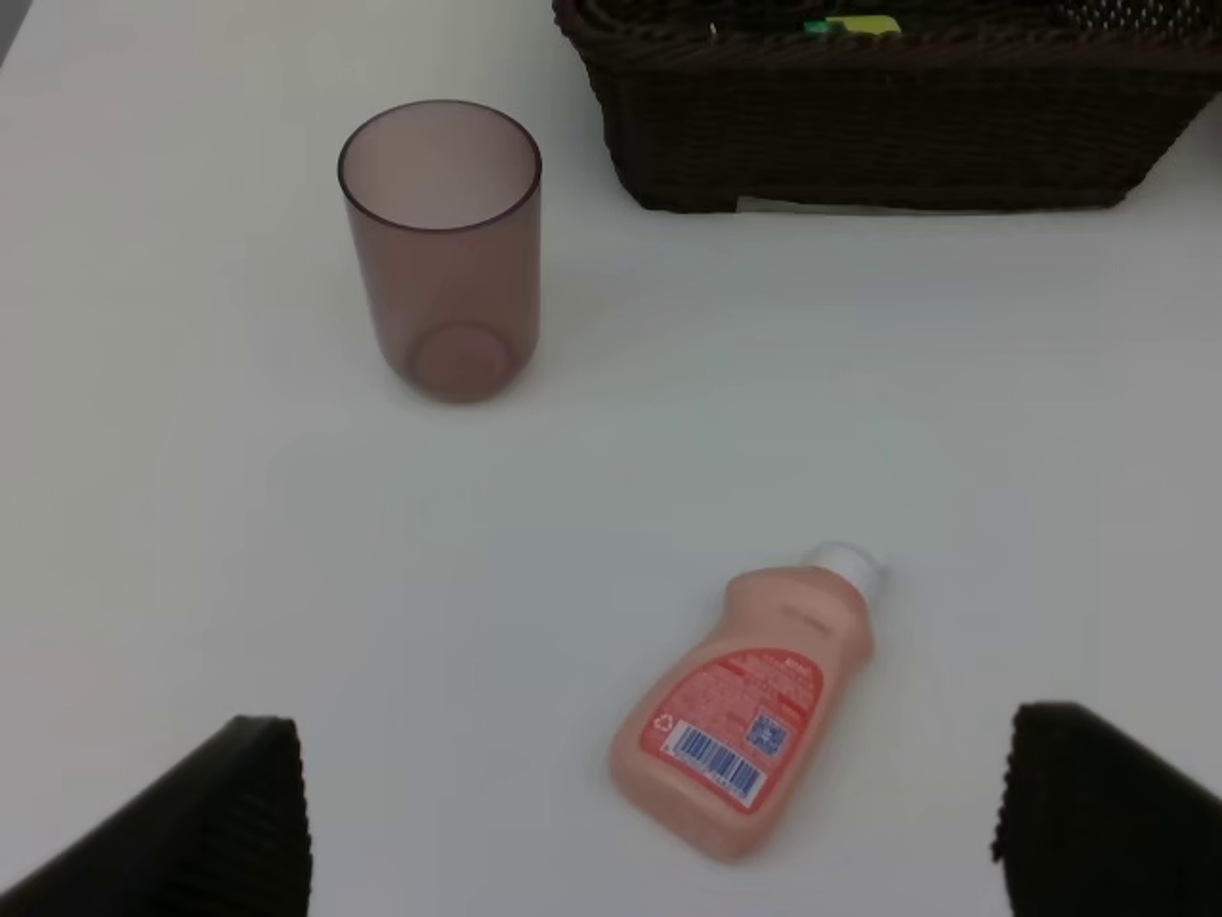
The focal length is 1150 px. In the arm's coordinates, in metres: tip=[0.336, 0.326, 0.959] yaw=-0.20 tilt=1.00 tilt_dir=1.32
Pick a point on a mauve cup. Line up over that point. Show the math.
Mauve cup: pixel (440, 176)
Spot straight below the gripper: below the image
Gap right in the image ≈ -0.054 m
Gap up in the image ≈ 0.292 m
Image right, in the arm's axes = (cos(yaw), sin(yaw)) = (cos(-0.20), sin(-0.20)) = (0.980, -0.199)
Image up, in the arm's axes = (-sin(yaw), cos(yaw)) = (0.199, 0.980)
Move = gap right * image right + gap up * image up = -0.054 * (0.980, -0.199) + 0.292 * (0.199, 0.980) = (0.005, 0.297) m
New position = tip + move = (0.336, 0.326) + (0.005, 0.297) = (0.341, 0.623) m
Distance to move = sqrt(0.005^2 + 0.297^2) = 0.297 m
Already lined up (within 0.02 m)? 0.297 >= 0.02, so no
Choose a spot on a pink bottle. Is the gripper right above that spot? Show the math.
Pink bottle: pixel (715, 749)
Spot straight below the gripper: below the image
Gap right in the image ≈ 0.044 m
Gap up in the image ≈ 0.082 m
Image right, in the arm's axes = (cos(yaw), sin(yaw)) = (cos(-0.20), sin(-0.20)) = (0.980, -0.199)
Image up, in the arm's axes = (-sin(yaw), cos(yaw)) = (0.199, 0.980)
Move = gap right * image right + gap up * image up = 0.044 * (0.980, -0.199) + 0.082 * (0.199, 0.980) = (0.059, 0.072) m
New position = tip + move = (0.336, 0.326) + (0.059, 0.072) = (0.395, 0.398) m
Distance to move = sqrt(0.059^2 + 0.072^2) = 0.093 m
Lined up (within 0.02 m)? 0.093 >= 0.02, so no
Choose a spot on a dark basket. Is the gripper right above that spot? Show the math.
Dark basket: pixel (1003, 104)
Spot straight below the gripper: below the image
Gap right in the image ≈ 0.170 m
Gap up in the image ≈ 0.341 m
Image right, in the arm's axes = (cos(yaw), sin(yaw)) = (cos(-0.20), sin(-0.20)) = (0.980, -0.199)
Image up, in the arm's axes = (-sin(yaw), cos(yaw)) = (0.199, 0.980)
Move = gap right * image right + gap up * image up = 0.170 * (0.980, -0.199) + 0.341 * (0.199, 0.980) = (0.234, 0.300) m
New position = tip + move = (0.336, 0.326) + (0.234, 0.300) = (0.570, 0.626) m
Distance to move = sqrt(0.234^2 + 0.300^2) = 0.380 m
Lined up (within 0.02 m)? 0.380 >= 0.02, so no
